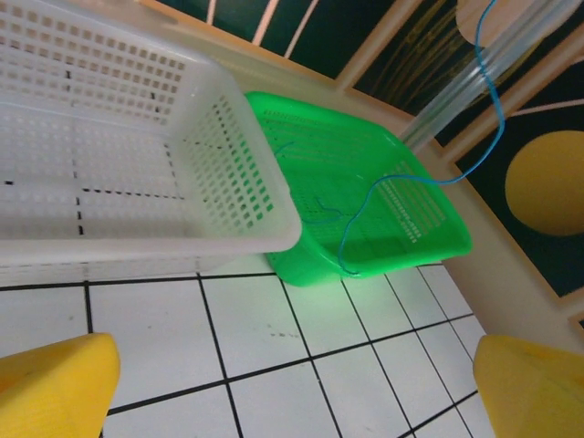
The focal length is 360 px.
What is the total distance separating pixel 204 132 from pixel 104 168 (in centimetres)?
11.3

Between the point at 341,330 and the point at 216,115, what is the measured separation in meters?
0.285

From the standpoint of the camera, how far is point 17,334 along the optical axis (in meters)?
0.244

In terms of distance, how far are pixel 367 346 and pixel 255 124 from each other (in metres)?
0.285

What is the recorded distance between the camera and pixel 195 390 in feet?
0.948

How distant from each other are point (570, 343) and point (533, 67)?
47.5cm

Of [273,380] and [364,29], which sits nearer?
[273,380]

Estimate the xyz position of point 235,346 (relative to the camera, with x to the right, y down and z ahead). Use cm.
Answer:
(-5.0, 11.5, 33.2)

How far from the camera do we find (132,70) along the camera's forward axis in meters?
0.378

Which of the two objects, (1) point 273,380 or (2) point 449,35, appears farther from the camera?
(2) point 449,35

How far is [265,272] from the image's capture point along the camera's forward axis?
1.339 feet

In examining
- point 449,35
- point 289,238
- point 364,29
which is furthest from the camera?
point 449,35

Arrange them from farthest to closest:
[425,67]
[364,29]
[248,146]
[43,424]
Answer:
[425,67], [364,29], [248,146], [43,424]

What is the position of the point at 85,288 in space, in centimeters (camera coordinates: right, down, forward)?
(-16.4, 5.4, 28.7)

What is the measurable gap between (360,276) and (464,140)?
52.4 centimetres

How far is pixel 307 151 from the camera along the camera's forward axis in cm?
56.3

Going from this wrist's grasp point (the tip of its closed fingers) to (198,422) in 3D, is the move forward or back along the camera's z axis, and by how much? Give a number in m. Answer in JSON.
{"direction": "forward", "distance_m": 0.181}

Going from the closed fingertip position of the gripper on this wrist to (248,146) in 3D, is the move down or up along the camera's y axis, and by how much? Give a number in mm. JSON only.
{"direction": "up", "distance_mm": 110}

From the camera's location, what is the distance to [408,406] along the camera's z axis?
40.7 centimetres

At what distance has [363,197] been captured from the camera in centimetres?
64.2

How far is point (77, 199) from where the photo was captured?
328 mm

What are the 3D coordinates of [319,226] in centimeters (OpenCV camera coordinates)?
(4.2, 0.8, 51.4)

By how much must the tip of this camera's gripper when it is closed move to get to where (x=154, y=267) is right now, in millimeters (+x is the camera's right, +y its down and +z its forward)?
(-110, 3, 196)

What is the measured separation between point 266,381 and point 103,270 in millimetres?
172

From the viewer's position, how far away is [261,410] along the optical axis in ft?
1.014

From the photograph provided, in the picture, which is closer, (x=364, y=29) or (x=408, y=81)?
(x=364, y=29)

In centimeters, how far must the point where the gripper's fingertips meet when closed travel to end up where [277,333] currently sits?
28.5
